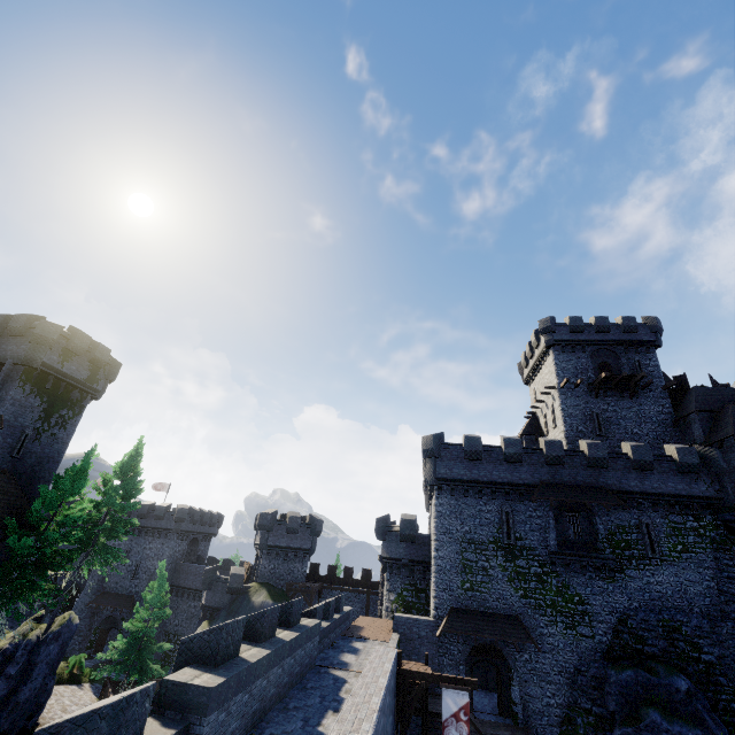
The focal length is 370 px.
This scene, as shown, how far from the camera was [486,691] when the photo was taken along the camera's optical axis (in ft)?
88.9

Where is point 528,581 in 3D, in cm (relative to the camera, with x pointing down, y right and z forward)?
(1468, 1106, 2519)

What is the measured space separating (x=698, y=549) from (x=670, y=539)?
1672 millimetres

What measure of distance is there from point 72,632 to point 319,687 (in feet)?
73.4

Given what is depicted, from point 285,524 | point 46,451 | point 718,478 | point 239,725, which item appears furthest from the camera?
point 285,524

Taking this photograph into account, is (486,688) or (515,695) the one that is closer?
(515,695)

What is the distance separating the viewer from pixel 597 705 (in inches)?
841

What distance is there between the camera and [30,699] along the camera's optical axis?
23.1m

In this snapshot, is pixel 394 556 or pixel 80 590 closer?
pixel 394 556

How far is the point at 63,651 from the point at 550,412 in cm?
4473

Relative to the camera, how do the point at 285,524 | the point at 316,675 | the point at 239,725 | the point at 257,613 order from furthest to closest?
the point at 285,524 → the point at 316,675 → the point at 257,613 → the point at 239,725

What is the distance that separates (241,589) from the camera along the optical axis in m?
36.7

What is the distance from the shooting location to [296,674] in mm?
14039

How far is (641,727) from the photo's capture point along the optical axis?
61.9 feet

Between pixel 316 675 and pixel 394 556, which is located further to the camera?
pixel 394 556

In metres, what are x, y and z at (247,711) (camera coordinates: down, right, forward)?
(9.48, -3.31, 10.12)

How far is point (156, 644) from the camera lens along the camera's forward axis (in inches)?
1288

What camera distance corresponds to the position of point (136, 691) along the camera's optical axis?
22.9ft

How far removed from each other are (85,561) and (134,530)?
25.8 m

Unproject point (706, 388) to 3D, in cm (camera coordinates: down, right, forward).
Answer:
(193, 3088, 3344)

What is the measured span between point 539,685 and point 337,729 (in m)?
21.3

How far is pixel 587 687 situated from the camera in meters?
22.0

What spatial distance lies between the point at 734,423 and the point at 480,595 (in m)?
23.4
